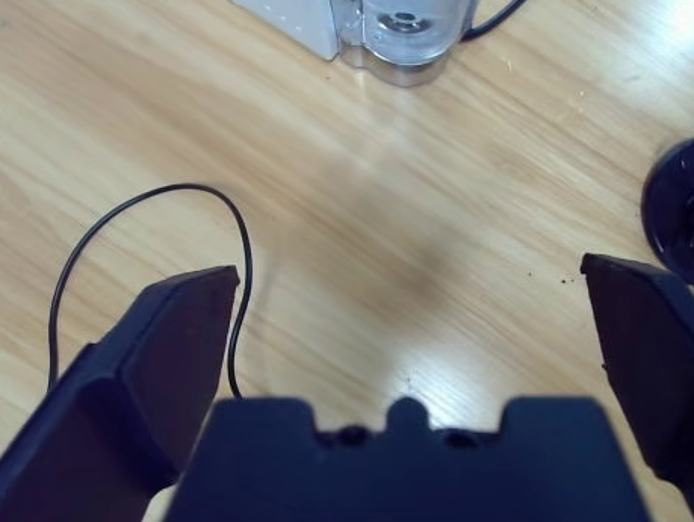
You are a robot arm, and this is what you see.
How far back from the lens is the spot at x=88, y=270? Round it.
It's roughly 31 cm from the lens.

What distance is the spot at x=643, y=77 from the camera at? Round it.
Approximately 31 cm.

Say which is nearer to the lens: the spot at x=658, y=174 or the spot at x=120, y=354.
the spot at x=120, y=354

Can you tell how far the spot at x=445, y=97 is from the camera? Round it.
I'd say 31 cm.

